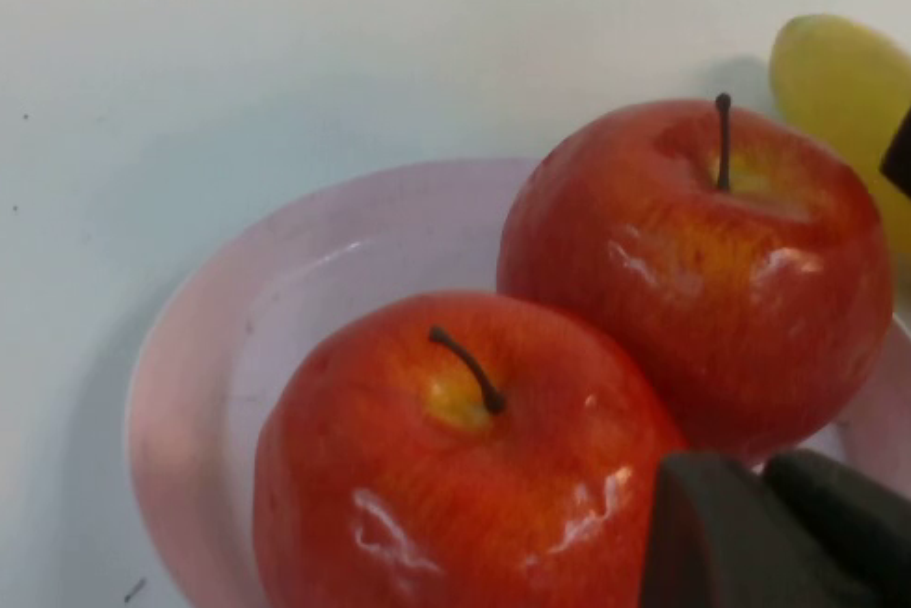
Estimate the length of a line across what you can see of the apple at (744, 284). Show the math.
Real size ~ 7.5 cm
Edges: (566, 141), (863, 380)
Size in pixels = sqrt((863 - 566)**2 + (380 - 141)**2) = 381 px
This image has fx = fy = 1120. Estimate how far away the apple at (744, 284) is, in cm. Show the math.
Depth = focal length * real size / size in pixels = 1120 * 7.5 / 381 = 22.0 cm
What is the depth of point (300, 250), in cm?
31.1
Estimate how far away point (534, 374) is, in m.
0.189
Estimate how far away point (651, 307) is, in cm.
21.1
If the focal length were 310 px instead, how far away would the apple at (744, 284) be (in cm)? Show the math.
Depth = focal length * real size / size in pixels = 310 * 7.5 / 381 = 6.1 cm
